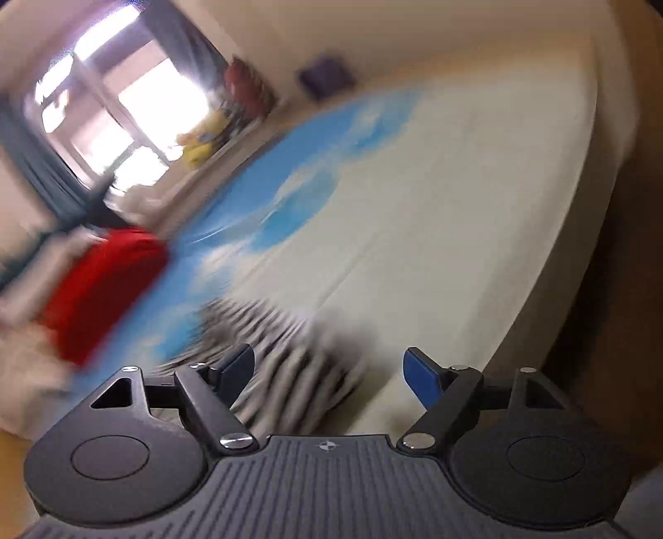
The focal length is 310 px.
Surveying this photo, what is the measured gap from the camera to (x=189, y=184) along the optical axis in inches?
54.69

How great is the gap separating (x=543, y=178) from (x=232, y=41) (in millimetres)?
1730

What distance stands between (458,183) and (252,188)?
2.473 ft

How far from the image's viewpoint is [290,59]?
50.33 inches

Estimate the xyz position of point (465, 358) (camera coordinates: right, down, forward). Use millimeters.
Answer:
(104, 61, 211)

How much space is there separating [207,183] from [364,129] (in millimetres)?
997

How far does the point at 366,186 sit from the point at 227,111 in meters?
1.399

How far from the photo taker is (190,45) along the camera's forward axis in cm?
155.3

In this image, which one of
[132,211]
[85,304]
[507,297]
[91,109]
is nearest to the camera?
[507,297]

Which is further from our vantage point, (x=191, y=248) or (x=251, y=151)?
(x=251, y=151)

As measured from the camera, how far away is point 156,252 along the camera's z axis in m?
0.963

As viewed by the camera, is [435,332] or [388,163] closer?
[435,332]

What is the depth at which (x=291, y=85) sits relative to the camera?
1.404m

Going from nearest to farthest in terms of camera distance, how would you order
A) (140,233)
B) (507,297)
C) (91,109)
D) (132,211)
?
(507,297) → (140,233) → (132,211) → (91,109)

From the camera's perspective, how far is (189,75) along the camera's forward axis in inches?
65.28

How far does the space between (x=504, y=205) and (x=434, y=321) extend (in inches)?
6.11

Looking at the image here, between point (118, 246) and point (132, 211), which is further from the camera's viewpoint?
point (132, 211)

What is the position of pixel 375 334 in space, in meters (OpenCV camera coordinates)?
(0.045, 0.052, 0.278)

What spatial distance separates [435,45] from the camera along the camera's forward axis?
878mm

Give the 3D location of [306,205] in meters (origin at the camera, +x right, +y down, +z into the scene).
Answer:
(-0.036, -0.137, 0.585)

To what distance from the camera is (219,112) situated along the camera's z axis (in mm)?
1463

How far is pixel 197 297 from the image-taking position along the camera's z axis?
2.137ft

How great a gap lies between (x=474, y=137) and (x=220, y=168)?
1330mm
